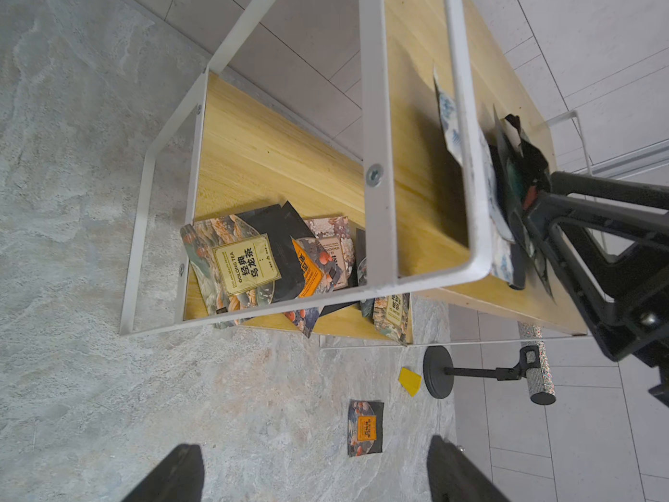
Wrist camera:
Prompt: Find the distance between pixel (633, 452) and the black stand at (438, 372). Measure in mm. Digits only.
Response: 345

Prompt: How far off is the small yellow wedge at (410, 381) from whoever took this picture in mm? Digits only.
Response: 640

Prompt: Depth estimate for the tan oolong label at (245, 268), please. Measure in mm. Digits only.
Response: 247

